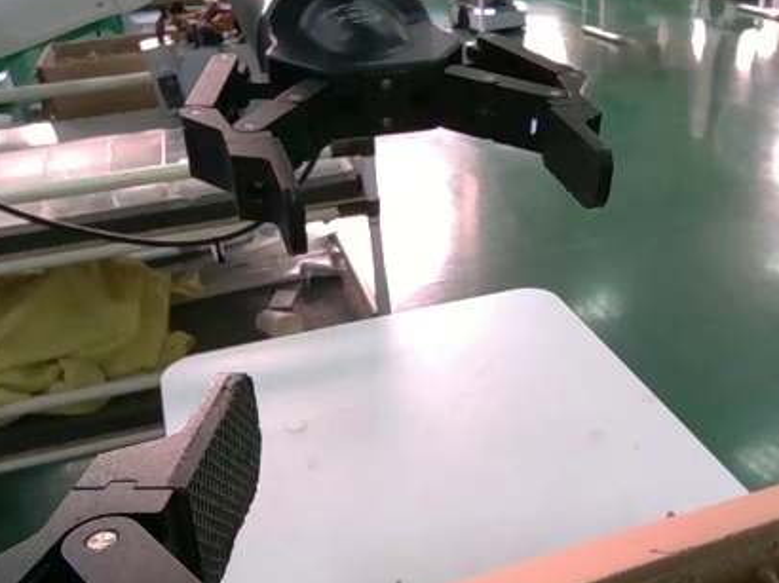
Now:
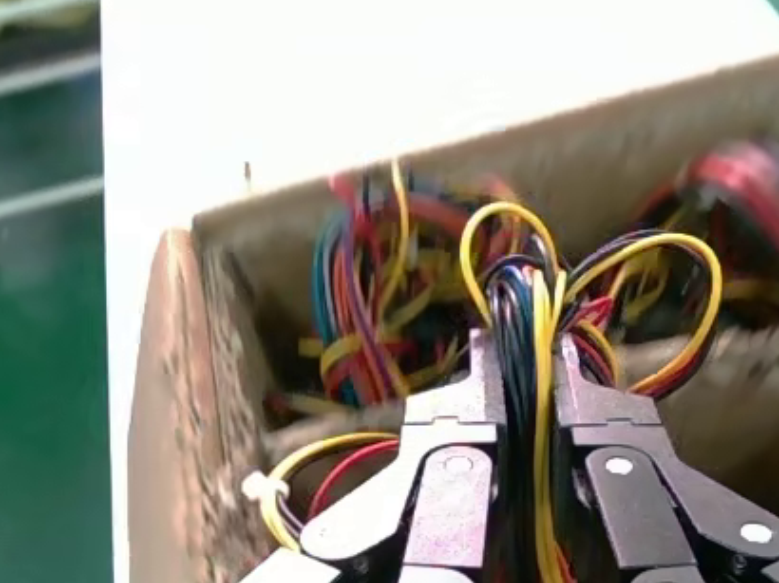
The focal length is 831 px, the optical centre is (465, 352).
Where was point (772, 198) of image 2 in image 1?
out of view
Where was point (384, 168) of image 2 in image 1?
out of view
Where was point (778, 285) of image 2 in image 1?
out of view
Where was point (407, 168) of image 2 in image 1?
out of view
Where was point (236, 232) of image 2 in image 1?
out of view
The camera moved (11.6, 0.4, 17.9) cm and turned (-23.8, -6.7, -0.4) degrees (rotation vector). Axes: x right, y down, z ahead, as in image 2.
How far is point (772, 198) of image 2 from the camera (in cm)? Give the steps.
Same point in image 1: out of view, so can't triangulate
Depth ~ 22.4 cm
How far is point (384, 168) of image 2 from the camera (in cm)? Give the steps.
Same point in image 1: out of view, so can't triangulate
Depth ~ 24.1 cm
